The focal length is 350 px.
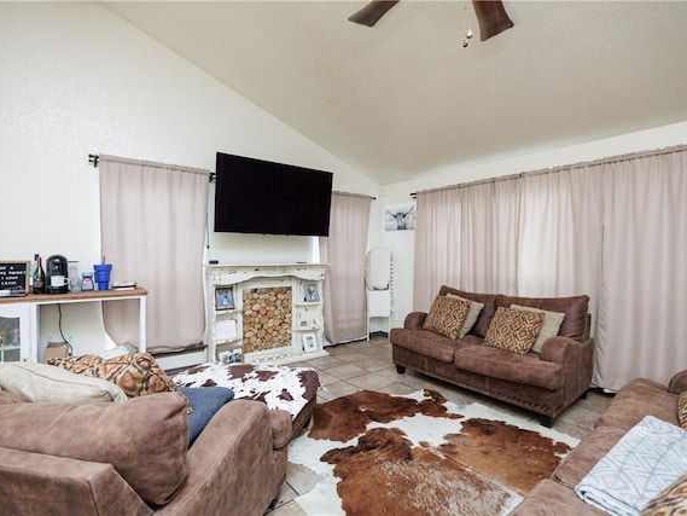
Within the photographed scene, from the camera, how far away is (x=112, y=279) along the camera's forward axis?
340cm

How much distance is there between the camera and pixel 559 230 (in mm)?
3412

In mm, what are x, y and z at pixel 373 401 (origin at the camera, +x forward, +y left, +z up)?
(2997, -265, -1229)

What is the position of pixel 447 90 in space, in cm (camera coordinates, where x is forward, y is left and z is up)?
(314, -95, 152)

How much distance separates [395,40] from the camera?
2.78m

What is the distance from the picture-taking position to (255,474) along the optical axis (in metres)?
1.49

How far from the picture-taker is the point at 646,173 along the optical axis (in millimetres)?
2877

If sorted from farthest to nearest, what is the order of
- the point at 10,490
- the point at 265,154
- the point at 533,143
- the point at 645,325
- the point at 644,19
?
1. the point at 265,154
2. the point at 533,143
3. the point at 645,325
4. the point at 644,19
5. the point at 10,490

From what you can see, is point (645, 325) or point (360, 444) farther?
point (645, 325)

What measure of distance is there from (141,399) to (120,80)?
11.7 ft

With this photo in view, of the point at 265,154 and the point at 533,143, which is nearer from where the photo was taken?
the point at 533,143

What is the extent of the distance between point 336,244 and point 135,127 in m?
2.59

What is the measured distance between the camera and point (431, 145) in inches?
160

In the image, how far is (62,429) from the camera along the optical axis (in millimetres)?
956

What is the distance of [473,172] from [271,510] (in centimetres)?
392

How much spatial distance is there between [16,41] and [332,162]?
3194 millimetres

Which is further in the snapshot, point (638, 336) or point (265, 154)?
point (265, 154)

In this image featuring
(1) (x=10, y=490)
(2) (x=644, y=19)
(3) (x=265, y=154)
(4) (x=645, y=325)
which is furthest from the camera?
(3) (x=265, y=154)

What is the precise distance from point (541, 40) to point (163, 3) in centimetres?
306

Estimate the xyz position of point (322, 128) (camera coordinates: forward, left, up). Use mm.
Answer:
(4333, 242, 1587)

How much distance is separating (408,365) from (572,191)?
2.36 m

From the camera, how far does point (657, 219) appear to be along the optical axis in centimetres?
283

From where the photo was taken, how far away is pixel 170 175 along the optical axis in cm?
366
